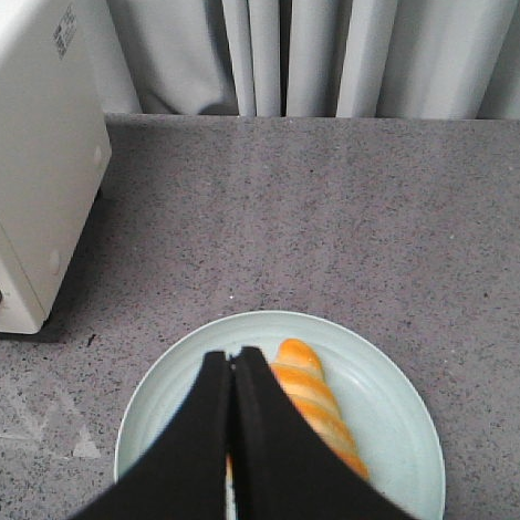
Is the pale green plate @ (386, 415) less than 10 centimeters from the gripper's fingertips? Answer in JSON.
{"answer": false}
